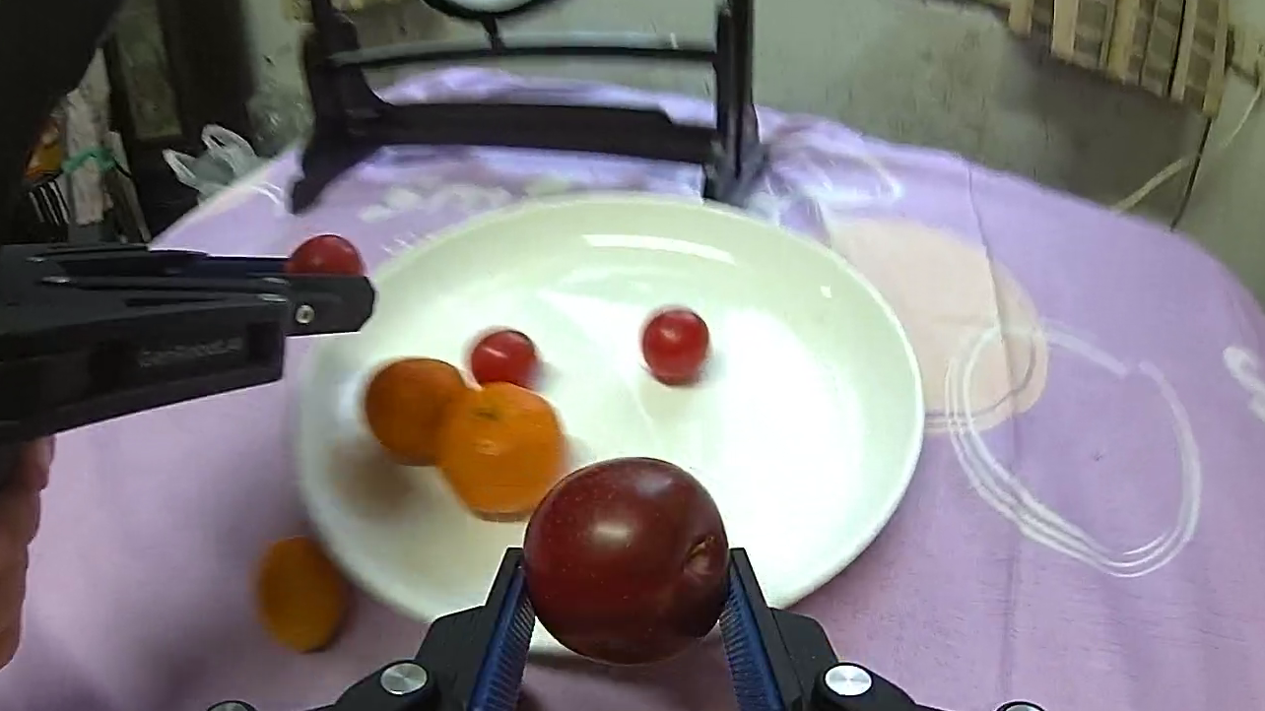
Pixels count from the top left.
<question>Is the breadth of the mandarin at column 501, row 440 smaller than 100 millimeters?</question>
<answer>Yes</answer>
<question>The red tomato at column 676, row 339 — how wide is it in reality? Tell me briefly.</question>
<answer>I'd put it at 28 millimeters.</answer>
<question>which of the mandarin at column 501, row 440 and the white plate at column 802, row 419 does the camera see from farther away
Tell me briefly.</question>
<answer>It's the white plate.</answer>
